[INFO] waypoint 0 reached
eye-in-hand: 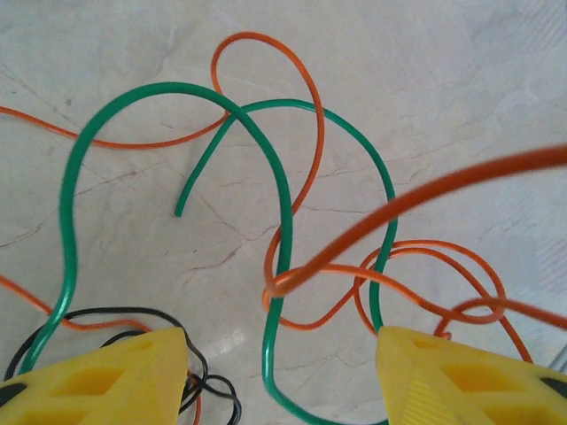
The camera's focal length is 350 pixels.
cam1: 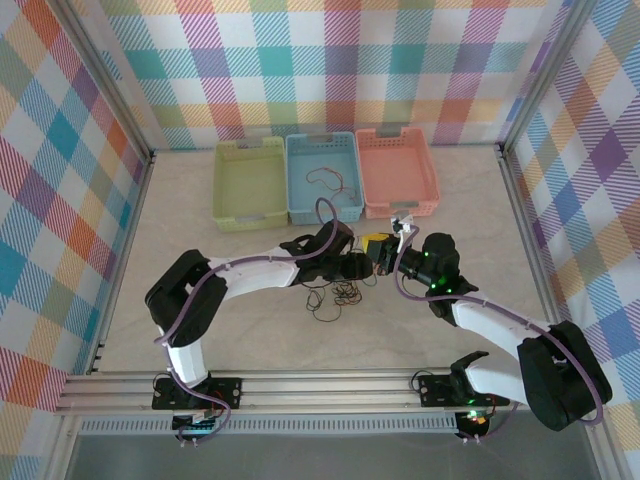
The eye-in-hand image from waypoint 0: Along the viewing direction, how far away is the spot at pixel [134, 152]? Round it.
Estimated at 5 inches.

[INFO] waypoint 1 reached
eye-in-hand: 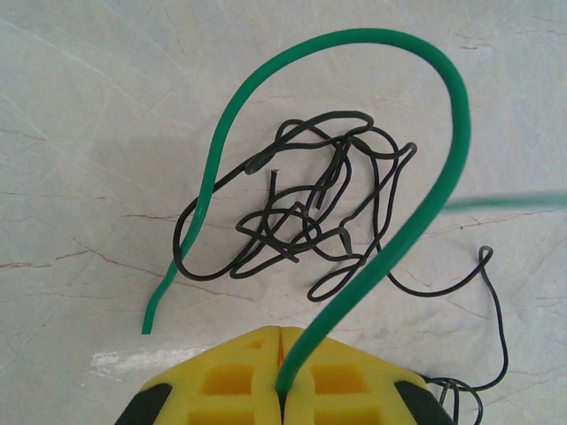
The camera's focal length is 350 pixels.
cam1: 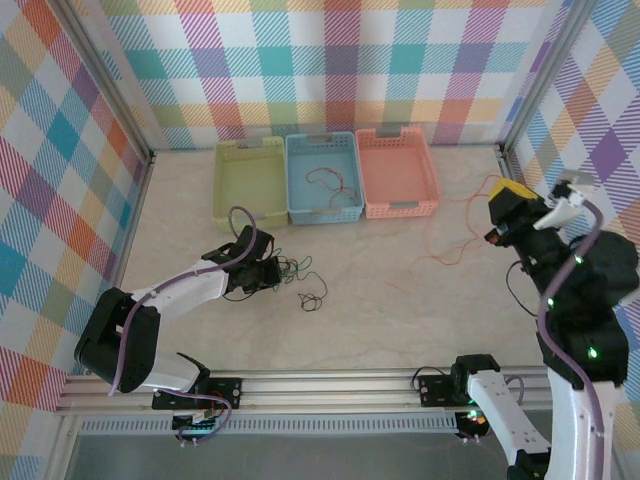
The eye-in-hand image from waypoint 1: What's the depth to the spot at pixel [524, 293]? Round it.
Estimated at 7 inches.

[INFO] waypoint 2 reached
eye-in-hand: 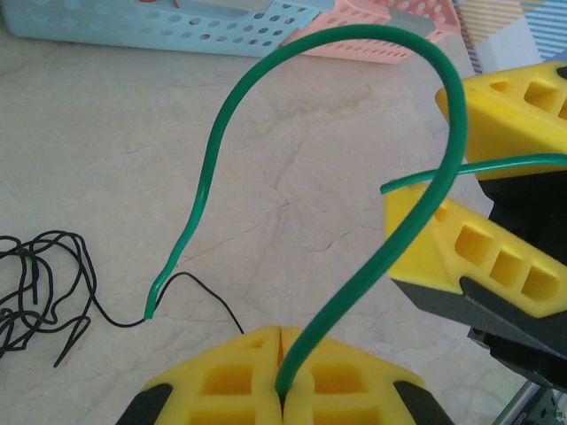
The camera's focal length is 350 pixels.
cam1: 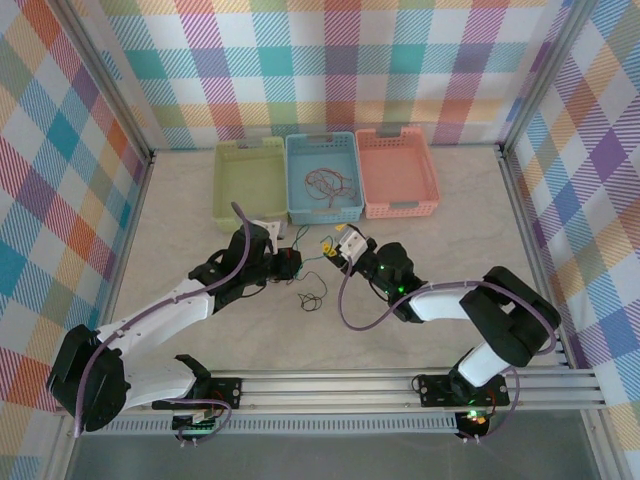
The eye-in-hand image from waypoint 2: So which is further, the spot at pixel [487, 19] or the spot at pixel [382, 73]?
The spot at pixel [487, 19] sits farther back.

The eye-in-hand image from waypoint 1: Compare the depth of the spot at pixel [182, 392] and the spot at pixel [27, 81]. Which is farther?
I'd go with the spot at pixel [27, 81].

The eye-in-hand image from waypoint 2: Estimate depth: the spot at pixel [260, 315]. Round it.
Close to 10 inches.

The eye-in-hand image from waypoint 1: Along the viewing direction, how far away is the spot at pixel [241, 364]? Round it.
Roughly 3 inches.

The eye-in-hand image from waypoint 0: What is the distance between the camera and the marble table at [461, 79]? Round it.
Roughly 10 inches.

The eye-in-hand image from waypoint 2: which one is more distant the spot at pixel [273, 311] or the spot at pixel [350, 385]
The spot at pixel [273, 311], I'd say.

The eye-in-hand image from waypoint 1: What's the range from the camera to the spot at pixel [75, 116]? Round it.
4 inches, roughly.

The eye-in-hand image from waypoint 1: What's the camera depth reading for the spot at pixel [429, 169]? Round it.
Around 6 inches.

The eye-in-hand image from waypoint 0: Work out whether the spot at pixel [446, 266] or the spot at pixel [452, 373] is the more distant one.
Farther: the spot at pixel [446, 266]

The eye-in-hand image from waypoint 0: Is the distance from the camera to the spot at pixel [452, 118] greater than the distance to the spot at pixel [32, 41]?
yes

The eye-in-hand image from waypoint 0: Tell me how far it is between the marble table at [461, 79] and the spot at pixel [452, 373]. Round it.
I get 10 inches.

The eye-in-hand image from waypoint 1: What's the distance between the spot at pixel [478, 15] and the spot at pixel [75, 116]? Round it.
Roughly 7 inches.

